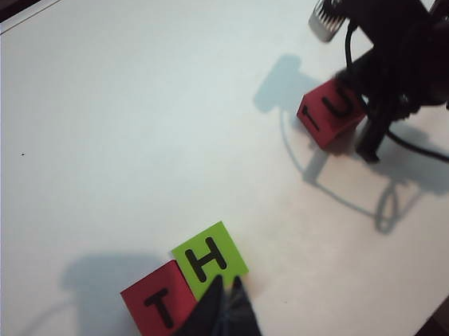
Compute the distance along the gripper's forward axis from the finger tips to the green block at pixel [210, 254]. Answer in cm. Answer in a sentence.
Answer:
Measured along the approach axis, the fingertips are short of the green block at pixel [210, 254] by 16.9 centimeters.
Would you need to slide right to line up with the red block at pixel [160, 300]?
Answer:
no
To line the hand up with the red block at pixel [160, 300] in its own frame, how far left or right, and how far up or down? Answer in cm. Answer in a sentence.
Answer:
To center the red block at pixel [160, 300] on the tool axis, the gripper moves 7.8 centimeters left and 18.4 centimeters down.
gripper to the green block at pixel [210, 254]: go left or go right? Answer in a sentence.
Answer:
In this image, the green block at pixel [210, 254] sits on the gripper's left.
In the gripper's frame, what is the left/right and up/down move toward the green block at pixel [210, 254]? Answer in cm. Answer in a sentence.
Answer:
In the gripper's frame, pointing the fingers straight at the green block at pixel [210, 254] calls for a shift of 3.8 centimeters left and 16.1 centimeters down.
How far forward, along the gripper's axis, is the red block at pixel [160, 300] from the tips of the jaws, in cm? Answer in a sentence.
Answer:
For the fingertips to be even with the red block at pixel [160, 300], the arm must advance 14.0 centimeters.
